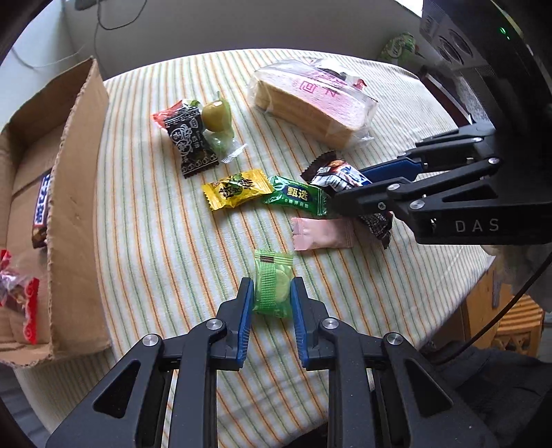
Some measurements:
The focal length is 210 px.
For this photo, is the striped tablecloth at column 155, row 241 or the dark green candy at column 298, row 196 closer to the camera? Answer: striped tablecloth
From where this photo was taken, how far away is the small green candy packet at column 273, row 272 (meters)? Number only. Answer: 0.118
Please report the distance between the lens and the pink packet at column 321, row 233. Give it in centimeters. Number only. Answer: 15.7
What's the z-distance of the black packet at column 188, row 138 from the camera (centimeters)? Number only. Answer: 14.3
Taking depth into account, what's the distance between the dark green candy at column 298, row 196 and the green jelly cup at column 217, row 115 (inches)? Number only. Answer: 3.5
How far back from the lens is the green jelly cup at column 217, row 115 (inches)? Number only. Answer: 5.5
